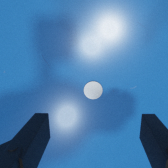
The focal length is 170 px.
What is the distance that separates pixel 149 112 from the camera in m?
0.227

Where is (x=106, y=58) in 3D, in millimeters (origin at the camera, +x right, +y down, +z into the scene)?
(28, -31, 209)

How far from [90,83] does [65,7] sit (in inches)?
3.64

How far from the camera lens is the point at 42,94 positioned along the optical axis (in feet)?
0.739

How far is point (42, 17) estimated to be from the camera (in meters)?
0.199

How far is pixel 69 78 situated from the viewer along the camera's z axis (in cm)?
21.8

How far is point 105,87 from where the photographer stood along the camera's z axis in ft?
0.719

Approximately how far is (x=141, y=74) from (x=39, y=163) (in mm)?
195

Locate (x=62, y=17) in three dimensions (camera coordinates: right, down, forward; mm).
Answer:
(-25, -76, 198)

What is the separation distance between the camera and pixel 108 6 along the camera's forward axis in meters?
0.192

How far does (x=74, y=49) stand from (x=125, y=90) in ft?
0.275

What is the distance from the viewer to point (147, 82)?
215 millimetres

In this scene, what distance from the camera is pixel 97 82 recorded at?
0.216m

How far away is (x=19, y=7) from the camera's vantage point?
0.197m

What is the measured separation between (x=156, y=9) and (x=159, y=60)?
59mm

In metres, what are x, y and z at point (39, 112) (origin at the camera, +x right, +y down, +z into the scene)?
(-0.060, 0.038, 0.233)
